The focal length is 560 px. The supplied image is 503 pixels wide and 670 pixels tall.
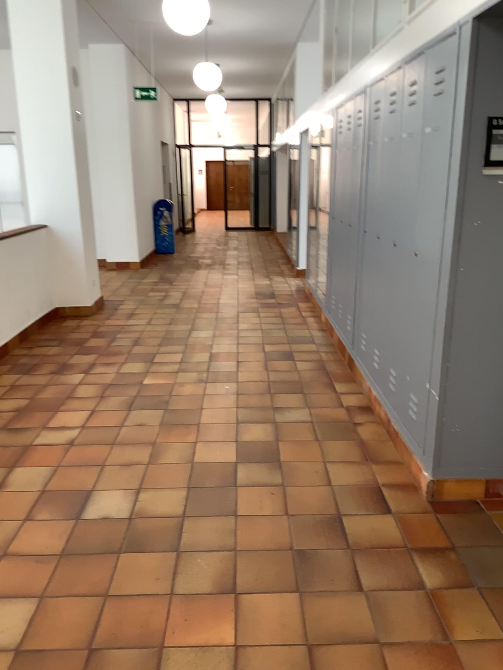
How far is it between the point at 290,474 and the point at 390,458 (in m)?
0.61

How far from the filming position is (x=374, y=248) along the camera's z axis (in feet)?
12.4

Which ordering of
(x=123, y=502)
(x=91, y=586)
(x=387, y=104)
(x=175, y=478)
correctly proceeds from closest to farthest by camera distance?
(x=91, y=586)
(x=123, y=502)
(x=175, y=478)
(x=387, y=104)

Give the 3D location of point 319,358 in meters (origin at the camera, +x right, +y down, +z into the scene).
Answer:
(0.60, 0.27, 4.85)

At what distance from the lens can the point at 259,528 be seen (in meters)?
2.55

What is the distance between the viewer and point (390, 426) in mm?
3455

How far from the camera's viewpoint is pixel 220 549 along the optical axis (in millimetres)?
2406

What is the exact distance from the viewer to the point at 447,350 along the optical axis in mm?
2604

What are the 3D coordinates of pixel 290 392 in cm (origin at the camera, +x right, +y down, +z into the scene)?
(30, 48, 412)

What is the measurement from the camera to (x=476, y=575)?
224cm

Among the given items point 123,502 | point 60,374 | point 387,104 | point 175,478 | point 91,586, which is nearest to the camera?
point 91,586

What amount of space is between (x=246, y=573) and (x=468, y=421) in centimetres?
127

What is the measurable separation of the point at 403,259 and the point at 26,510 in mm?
2354

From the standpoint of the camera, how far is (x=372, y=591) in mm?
2152

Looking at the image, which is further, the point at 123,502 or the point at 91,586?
the point at 123,502

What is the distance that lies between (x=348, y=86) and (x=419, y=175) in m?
2.12

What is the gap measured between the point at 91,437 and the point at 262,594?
1.68 m

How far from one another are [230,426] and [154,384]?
0.94m

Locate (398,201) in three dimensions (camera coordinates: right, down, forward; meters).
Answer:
(0.85, -0.73, 3.21)

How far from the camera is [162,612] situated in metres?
2.06

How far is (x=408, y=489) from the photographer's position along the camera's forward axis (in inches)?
112

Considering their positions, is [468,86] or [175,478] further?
[175,478]
